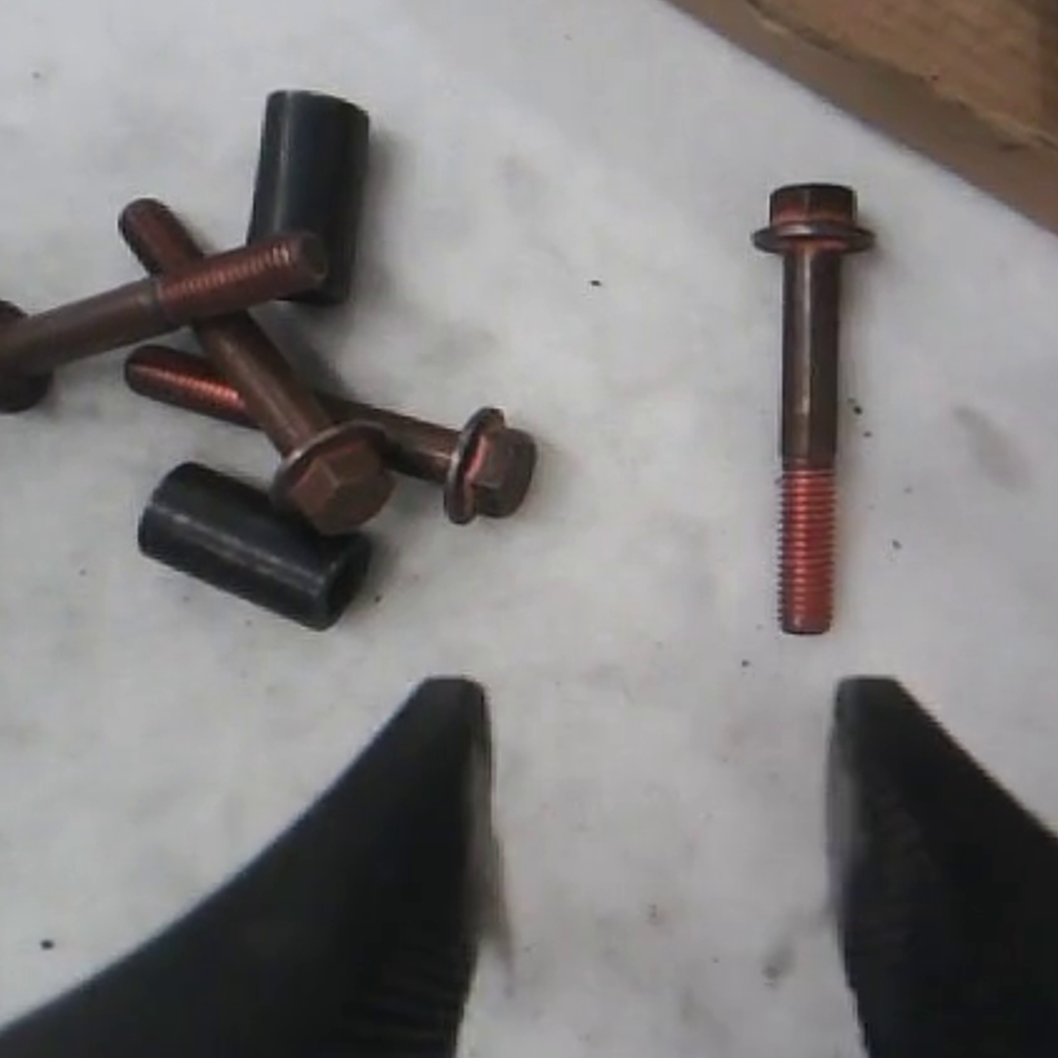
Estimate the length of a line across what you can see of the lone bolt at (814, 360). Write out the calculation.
Physical size ≈ 7.4 cm
Edges: (814, 184), (814, 633)
Apparent size = 633 − 184 = 449 px
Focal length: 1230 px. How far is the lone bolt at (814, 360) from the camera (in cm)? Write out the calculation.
Depth = focal length × physical size / apparent size = 1230 × 7.4 / 449 = 20.3 cm
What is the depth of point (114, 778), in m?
0.22
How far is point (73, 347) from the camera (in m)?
0.21
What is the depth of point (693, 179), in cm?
21.8
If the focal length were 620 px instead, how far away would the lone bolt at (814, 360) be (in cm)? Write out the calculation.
Depth = focal length × physical size / apparent size = 620 × 7.4 / 449 = 10.2 cm
